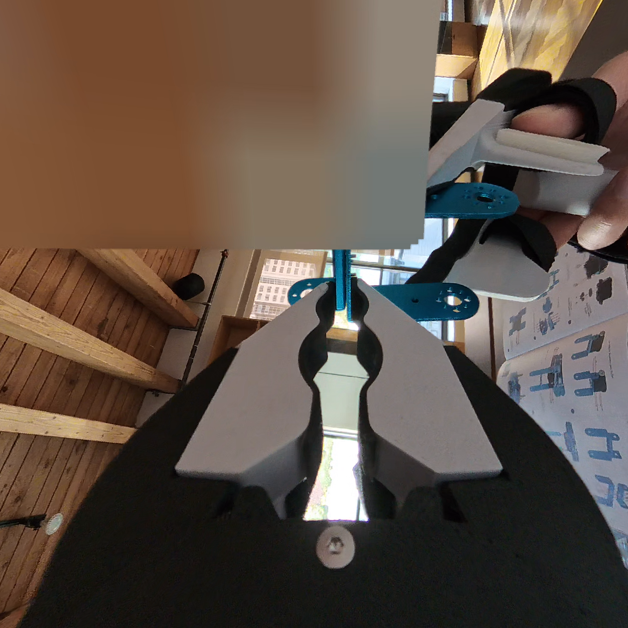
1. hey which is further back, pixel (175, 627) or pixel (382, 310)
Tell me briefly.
Probably pixel (382, 310).
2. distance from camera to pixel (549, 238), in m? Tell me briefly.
About 0.163 m from the camera.
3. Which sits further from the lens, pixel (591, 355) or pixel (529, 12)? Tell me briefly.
That's pixel (529, 12).
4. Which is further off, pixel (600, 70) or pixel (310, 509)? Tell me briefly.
That would be pixel (310, 509).
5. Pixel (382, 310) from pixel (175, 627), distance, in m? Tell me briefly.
Around 0.086 m.
